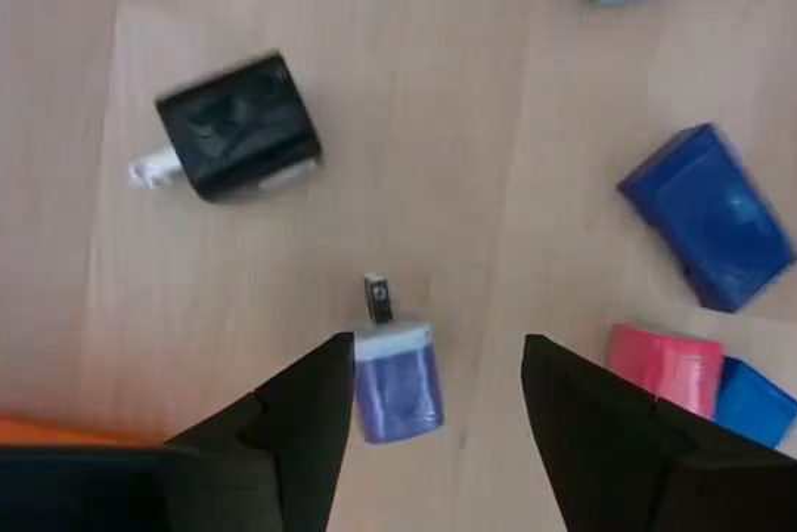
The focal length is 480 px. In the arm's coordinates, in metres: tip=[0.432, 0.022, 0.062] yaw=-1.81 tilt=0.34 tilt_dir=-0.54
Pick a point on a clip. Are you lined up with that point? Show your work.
Clip: pixel (380, 300)
Where the gripper would land: (413, 330)
Gap right in the picture: about -0.008 m
Gap up in the picture: about 0.007 m
Picture right, in the arm's axes = (cos(yaw), sin(yaw)) = (cos(-1.81), sin(-1.81)) = (-0.237, -0.972)
Picture up, in the arm's axes = (-sin(yaw), cos(yaw)) = (0.972, -0.237)
Move = gap right * picture right + gap up * picture up = -0.008 * (-0.237, -0.972) + 0.007 * (0.972, -0.237) = (0.009, 0.006) m
New position = tip + move = (0.432, 0.022) + (0.009, 0.006) = (0.441, 0.028) m
Length of the move = sqrt(0.009^2 + 0.006^2) = 0.011 m
Lined up (within 0.02 m)? 0.011 < 0.02, so yes
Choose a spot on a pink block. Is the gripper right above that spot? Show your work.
Pink block: pixel (661, 374)
Where the gripper would land: (413, 330)
Gap right in the picture: about 0.086 m
Gap up in the picture: about -0.017 m
Picture right, in the arm's axes = (cos(yaw), sin(yaw)) = (cos(-1.81), sin(-1.81)) = (-0.237, -0.972)
Picture up, in the arm's axes = (-sin(yaw), cos(yaw)) = (0.972, -0.237)
Move = gap right * picture right + gap up * picture up = 0.086 * (-0.237, -0.972) + (-0.017) * (0.972, -0.237) = (-0.037, -0.080) m
New position = tip + move = (0.432, 0.022) + (-0.037, -0.080) = (0.395, -0.058) m
Length of the move = sqrt((-0.037)^2 + (-0.080)^2) = 0.088 m
Lined up (within 0.02 m)? 0.088 >= 0.02, so no
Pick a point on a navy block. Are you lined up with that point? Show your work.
Navy block: pixel (715, 215)
Where the gripper would land: (413, 330)
Gap right in the picture: about 0.111 m
Gap up in the picture: about 0.038 m
Picture right, in the arm's axes = (cos(yaw), sin(yaw)) = (cos(-1.81), sin(-1.81)) = (-0.237, -0.972)
Picture up, in the arm's axes = (-sin(yaw), cos(yaw)) = (0.972, -0.237)
Move = gap right * picture right + gap up * picture up = 0.111 * (-0.237, -0.972) + 0.038 * (0.972, -0.237) = (0.011, -0.117) m
New position = tip + move = (0.432, 0.022) + (0.011, -0.117) = (0.443, -0.095) m
Length of the move = sqrt(0.011^2 + (-0.117)^2) = 0.118 m
Lined up (within 0.02 m)? 0.118 >= 0.02, so no
